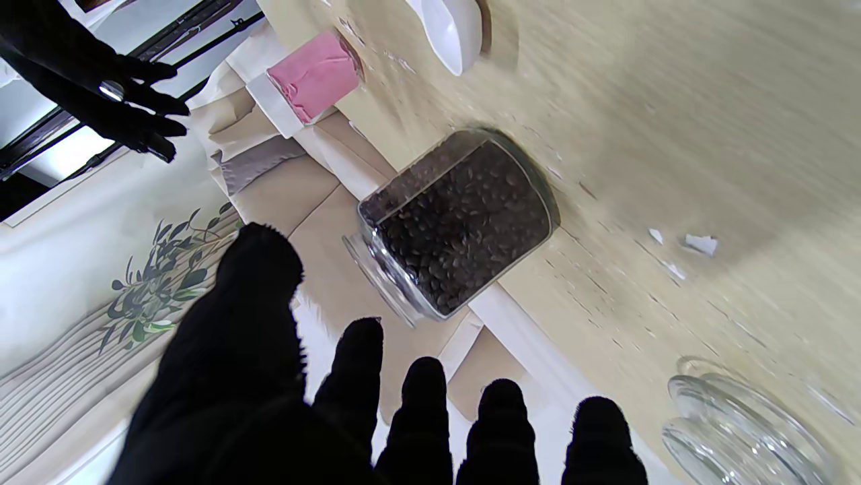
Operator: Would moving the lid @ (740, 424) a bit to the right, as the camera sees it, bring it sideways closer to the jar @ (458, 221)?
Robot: No.
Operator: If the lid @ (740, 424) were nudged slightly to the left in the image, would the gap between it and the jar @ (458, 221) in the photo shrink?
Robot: Yes.
